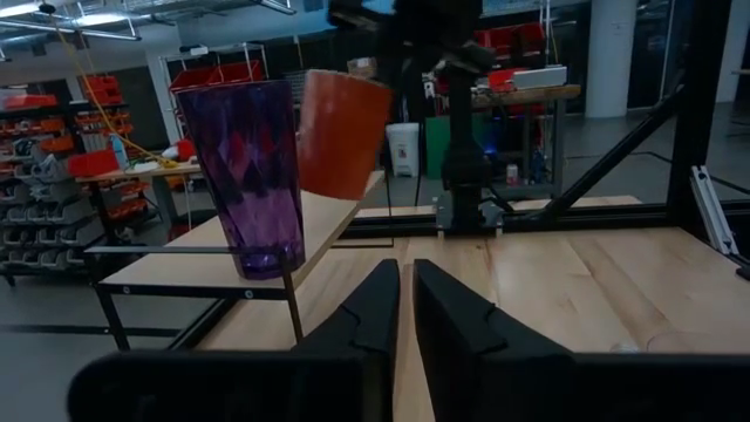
1. What two moves in the plane normal to the approach direction would put the TCP in line with the purple tumbler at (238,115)?
Move the gripper 112mm to the left and 30mm up.
2. how far till the fingertips are even with the purple tumbler
That'd be 185mm.
